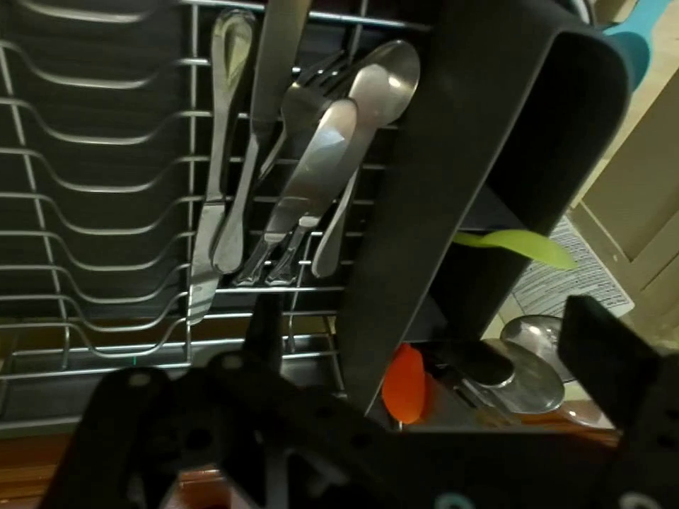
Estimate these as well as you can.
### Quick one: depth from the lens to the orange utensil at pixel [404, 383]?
11.8in

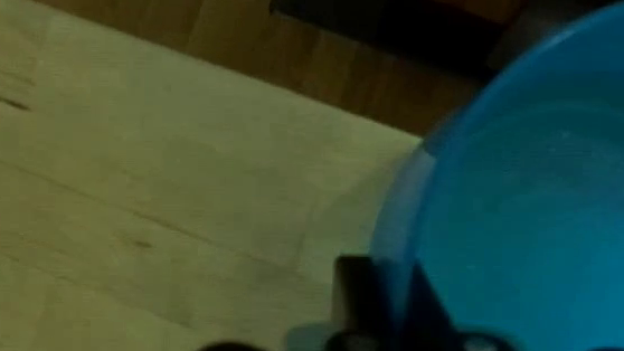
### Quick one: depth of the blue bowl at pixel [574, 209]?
7.7in

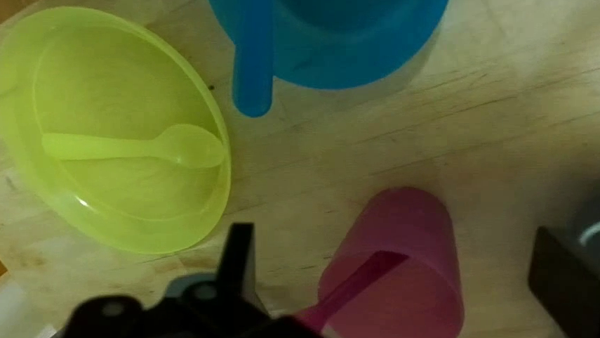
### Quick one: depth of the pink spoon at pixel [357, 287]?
11.5in

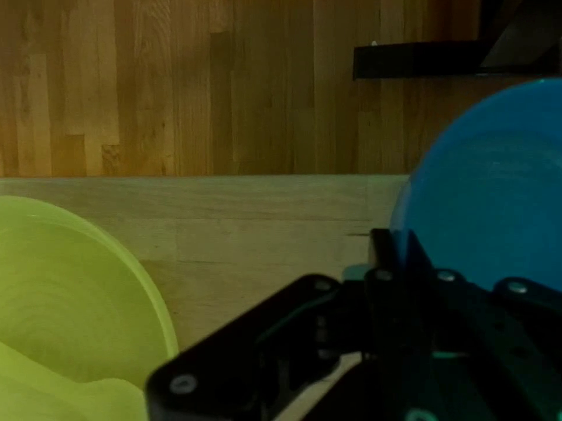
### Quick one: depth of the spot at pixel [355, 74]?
38.0in

